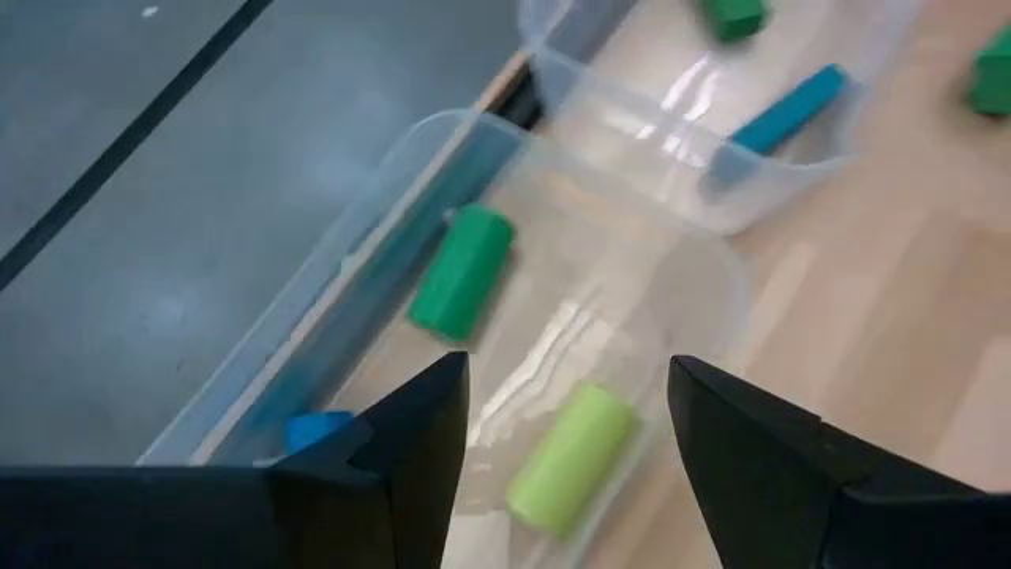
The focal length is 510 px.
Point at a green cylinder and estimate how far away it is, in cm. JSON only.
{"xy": [471, 255], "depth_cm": 23.7}
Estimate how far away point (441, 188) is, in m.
0.255
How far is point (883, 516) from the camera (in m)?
0.050
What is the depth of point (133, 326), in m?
1.255
